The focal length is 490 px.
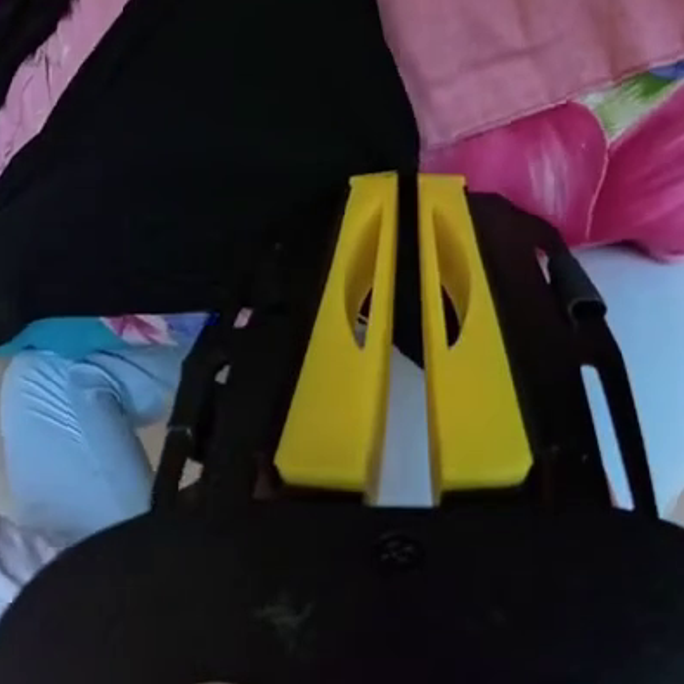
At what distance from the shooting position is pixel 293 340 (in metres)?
0.083

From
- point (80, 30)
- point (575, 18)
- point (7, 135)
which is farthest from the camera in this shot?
point (7, 135)

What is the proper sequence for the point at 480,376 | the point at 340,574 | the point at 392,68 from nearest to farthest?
the point at 340,574 < the point at 480,376 < the point at 392,68

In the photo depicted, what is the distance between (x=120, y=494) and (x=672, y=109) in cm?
68.1

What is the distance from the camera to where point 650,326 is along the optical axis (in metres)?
0.172

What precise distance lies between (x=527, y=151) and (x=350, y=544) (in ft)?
0.507

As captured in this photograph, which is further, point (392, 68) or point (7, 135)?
point (7, 135)

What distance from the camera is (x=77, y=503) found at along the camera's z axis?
58.2 cm

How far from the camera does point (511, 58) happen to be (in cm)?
14.5

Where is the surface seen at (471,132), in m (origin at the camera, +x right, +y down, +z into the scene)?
(0.049, -0.077, 0.166)

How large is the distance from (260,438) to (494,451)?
1.29 inches

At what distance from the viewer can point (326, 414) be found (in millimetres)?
74

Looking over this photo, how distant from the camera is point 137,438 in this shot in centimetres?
71.1

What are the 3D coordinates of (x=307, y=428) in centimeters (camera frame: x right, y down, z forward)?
(-0.5, 1.3, 7.3)

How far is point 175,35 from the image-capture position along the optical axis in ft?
0.732

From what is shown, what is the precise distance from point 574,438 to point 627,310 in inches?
5.22

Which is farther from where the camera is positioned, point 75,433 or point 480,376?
point 75,433

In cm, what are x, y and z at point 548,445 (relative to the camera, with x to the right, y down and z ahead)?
(2.8, 1.6, 6.7)

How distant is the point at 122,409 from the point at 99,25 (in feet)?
1.794

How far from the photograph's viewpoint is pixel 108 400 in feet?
2.238

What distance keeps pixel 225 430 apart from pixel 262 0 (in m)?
0.203

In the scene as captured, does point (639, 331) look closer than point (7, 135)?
Yes

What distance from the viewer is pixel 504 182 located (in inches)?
6.73
